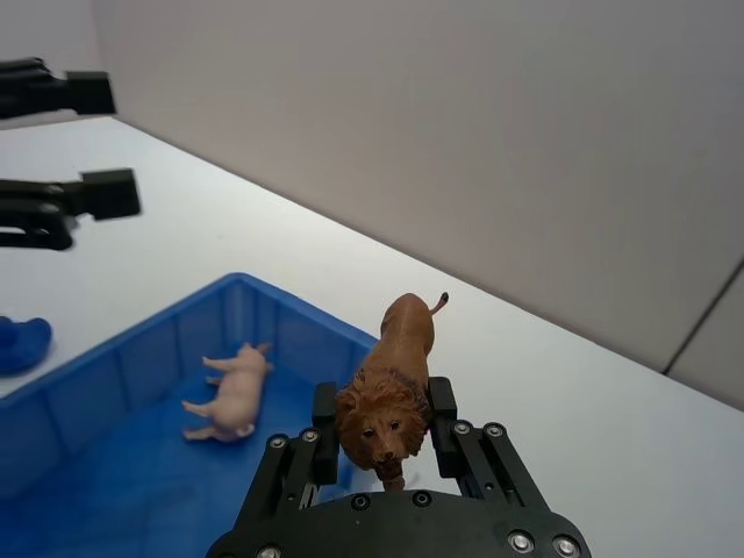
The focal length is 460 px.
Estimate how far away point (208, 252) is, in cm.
52.8
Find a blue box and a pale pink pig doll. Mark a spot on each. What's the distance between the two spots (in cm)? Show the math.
Blue box: at (101, 477), depth ≈ 29.1 cm
Pale pink pig doll: at (234, 409), depth ≈ 31.9 cm
Gap in the image plane ≈ 8.5 cm
Depth gap = 31.9 − 29.1 = 2.8 cm
Straight-line distance = √(gap in the image plane² + depth gap²) = √(8.5² + 2.8²) = 8.9 cm
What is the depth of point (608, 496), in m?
0.338
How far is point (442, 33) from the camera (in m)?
0.463
